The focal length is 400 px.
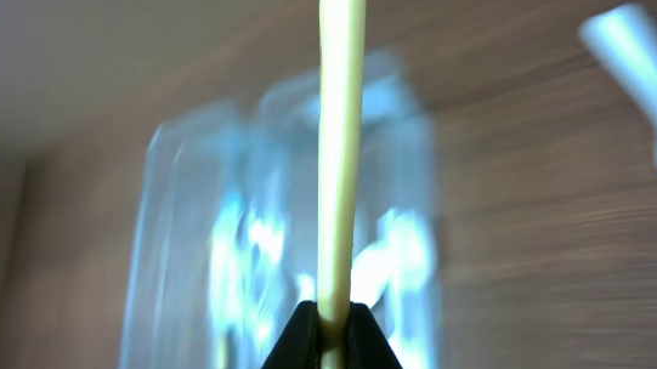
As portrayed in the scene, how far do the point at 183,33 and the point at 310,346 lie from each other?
586mm

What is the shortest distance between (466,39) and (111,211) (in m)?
0.581

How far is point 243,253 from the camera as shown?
455mm

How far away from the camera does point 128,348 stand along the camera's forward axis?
529mm

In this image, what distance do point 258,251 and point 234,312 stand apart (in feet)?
0.235

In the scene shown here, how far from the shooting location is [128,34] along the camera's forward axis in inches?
21.86

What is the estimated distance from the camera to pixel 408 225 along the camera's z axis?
13.92 inches

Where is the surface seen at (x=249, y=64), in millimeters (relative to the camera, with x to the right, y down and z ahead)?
(-107, -162, 531)

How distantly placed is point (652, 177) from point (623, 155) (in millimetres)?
23

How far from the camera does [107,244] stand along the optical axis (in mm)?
617

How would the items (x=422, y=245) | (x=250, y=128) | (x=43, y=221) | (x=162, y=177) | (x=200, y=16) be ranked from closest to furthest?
(x=422, y=245) → (x=250, y=128) → (x=200, y=16) → (x=162, y=177) → (x=43, y=221)

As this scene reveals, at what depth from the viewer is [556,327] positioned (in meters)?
0.276

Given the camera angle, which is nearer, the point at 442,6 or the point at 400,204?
the point at 400,204

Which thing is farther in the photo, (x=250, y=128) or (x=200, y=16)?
(x=200, y=16)

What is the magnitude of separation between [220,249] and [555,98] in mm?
382

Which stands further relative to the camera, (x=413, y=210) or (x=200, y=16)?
(x=200, y=16)

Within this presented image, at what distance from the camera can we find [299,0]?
505 millimetres

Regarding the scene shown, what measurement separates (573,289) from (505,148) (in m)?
0.117

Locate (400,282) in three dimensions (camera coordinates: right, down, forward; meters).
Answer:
(0.063, 0.085, 0.346)

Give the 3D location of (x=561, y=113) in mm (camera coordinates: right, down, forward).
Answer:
(184, -56, 305)

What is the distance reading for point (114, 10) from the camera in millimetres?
509

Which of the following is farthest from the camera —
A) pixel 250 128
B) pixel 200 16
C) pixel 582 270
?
pixel 200 16

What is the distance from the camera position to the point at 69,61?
0.597m
